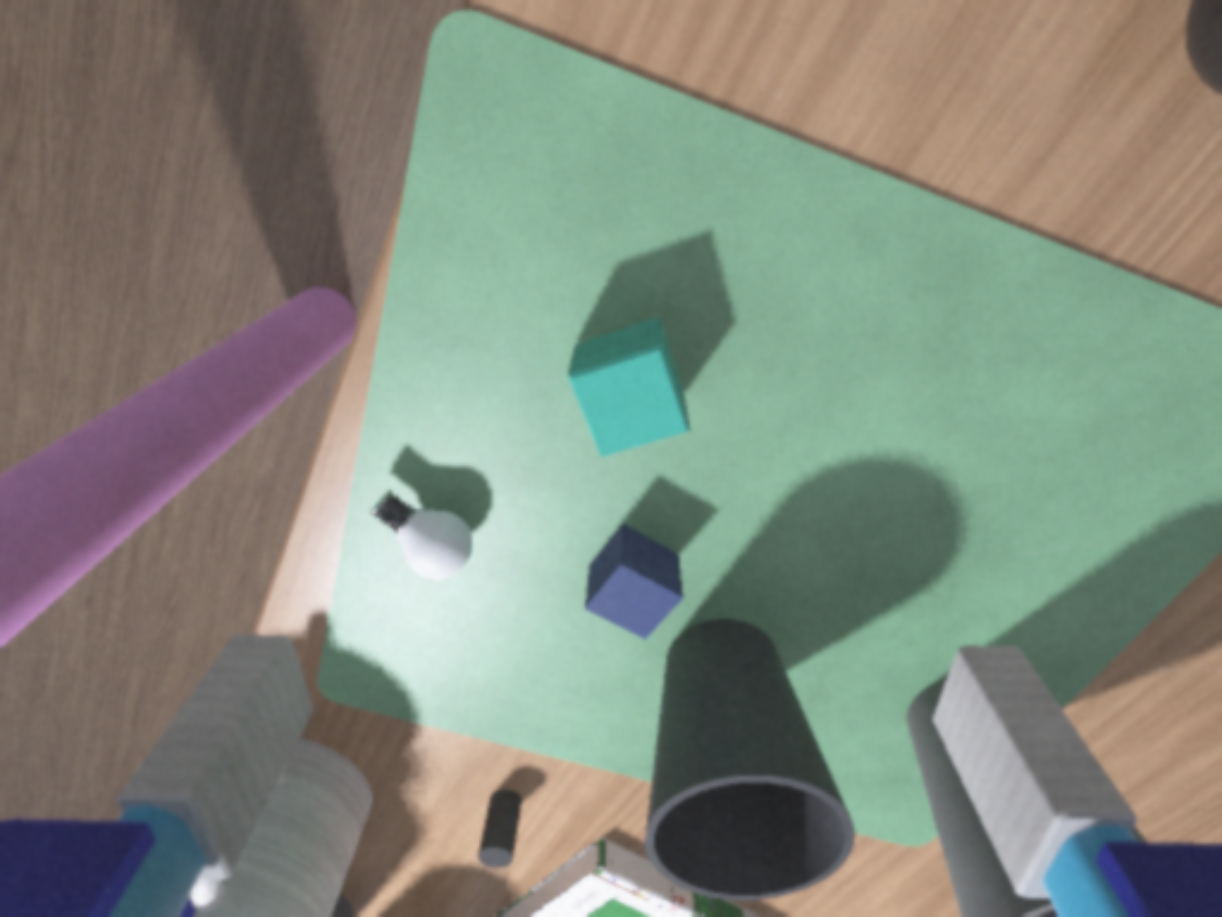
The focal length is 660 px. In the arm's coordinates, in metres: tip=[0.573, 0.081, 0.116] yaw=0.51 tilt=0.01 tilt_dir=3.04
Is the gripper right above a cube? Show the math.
Cube: pixel (628, 388)
Going straight down, the gripper lands at: (627, 417)
Error right in the image ≈ 0.000 m
Error up in the image ≈ 0.009 m
Image right, in the arm's axes = (cos(yaw), sin(yaw)) = (cos(0.51), sin(0.51)) = (0.873, 0.488)
Image up, in the arm's axes = (-sin(yaw), cos(yaw)) = (-0.488, 0.873)
Move = error right × image right + error up × image up = 0.000 × (0.873, 0.488) + 0.009 × (-0.488, 0.873) = (-0.004, 0.008) m
Goal = tip + move = (0.573, 0.081) + (-0.004, 0.008) = (0.569, 0.089) m
Length of the move = √((-0.004)² + 0.008²) = 0.009 m
Lined up (within 0.02 m)? 0.009 < 0.02, so yes
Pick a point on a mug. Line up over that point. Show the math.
Mug: pixel (297, 841)
Going straight down, the gripper lands at: (627, 417)
Error right in the image ≈ -0.143 m
Error up in the image ≈ -0.202 m
Image right, in the arm's axes = (cos(yaw), sin(yaw)) = (cos(0.51), sin(0.51)) = (0.873, 0.488)
Image up, in the arm's axes = (-sin(yaw), cos(yaw)) = (-0.488, 0.873)
Move = error right × image right + error up × image up = -0.143 × (0.873, 0.488) + (-0.202) × (-0.488, 0.873) = (-0.026, -0.246) m
Goal = tip + move = (0.573, 0.081) + (-0.026, -0.246) = (0.547, -0.165) m
Length of the move = √((-0.026)² + (-0.246)²) = 0.247 m
Lined up to begin with (within 0.02 m)? 0.247 ≥ 0.02, so no
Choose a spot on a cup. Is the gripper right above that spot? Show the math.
Cup: pixel (741, 739)
Going straight down, the gripper lands at: (627, 417)
Error right in the image ≈ 0.038 m
Error up in the image ≈ -0.098 m
Image right, in the arm's axes = (cos(yaw), sin(yaw)) = (cos(0.51), sin(0.51)) = (0.873, 0.488)
Image up, in the arm's axes = (-sin(yaw), cos(yaw)) = (-0.488, 0.873)
Move = error right × image right + error up × image up = 0.038 × (0.873, 0.488) + (-0.098) × (-0.488, 0.873) = (0.081, -0.067) m
Goal = tip + move = (0.573, 0.081) + (0.081, -0.067) = (0.654, 0.014) m
Length of the move = √(0.081² + (-0.067)²) = 0.105 m
Lined up (within 0.02 m)? 0.105 ≥ 0.02, so no
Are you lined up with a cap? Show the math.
Cap: pixel (500, 829)
Going straight down, the gripper lands at: (627, 417)
Error right in the image ≈ -0.060 m
Error up in the image ≈ -0.226 m
Image right, in the arm's axes = (cos(yaw), sin(yaw)) = (cos(0.51), sin(0.51)) = (0.873, 0.488)
Image up, in the arm's axes = (-sin(yaw), cos(yaw)) = (-0.488, 0.873)
Move = error right × image right + error up × image up = -0.060 × (0.873, 0.488) + (-0.226) × (-0.488, 0.873) = (0.058, -0.227) m
Goal = tip + move = (0.573, 0.081) + (0.058, -0.227) = (0.631, -0.146) m
Length of the move = √(0.058² + (-0.227)²) = 0.234 m
Lined up (within 0.02 m)? 0.234 ≥ 0.02, so no
